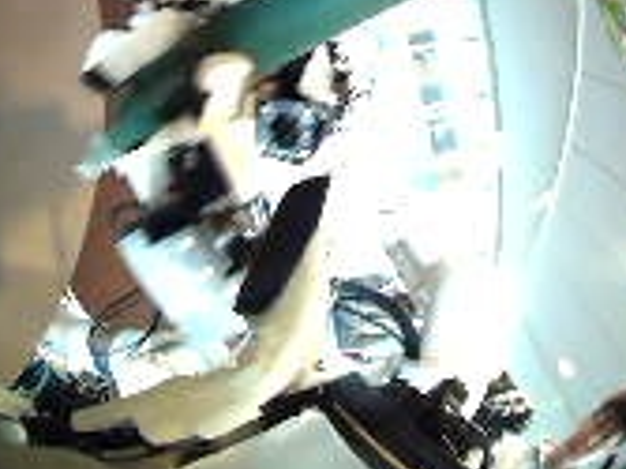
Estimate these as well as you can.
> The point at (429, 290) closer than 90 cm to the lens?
yes
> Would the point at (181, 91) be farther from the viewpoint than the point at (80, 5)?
no
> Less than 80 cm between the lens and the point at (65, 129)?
yes
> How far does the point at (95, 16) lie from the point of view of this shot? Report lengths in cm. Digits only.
35.9
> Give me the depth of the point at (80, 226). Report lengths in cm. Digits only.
43.9
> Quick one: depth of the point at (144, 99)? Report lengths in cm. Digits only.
11.5
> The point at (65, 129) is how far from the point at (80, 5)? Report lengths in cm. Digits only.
23.9
